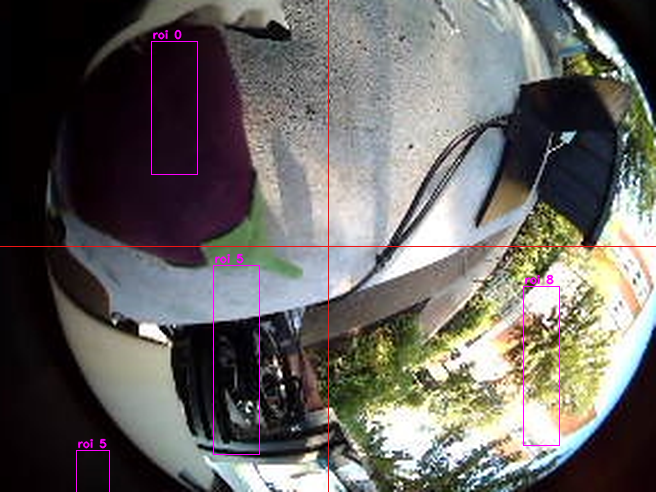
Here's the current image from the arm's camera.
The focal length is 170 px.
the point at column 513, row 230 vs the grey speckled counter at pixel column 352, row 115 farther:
the point at column 513, row 230
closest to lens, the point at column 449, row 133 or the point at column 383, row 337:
the point at column 449, row 133
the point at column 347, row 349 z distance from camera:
1.657m
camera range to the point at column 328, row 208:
0.131m
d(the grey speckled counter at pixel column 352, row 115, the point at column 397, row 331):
2.083m
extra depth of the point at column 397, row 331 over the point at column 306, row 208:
1.610m
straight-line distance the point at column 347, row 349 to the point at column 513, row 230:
3.339m
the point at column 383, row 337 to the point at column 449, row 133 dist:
1.990m
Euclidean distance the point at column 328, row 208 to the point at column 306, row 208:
0.018m
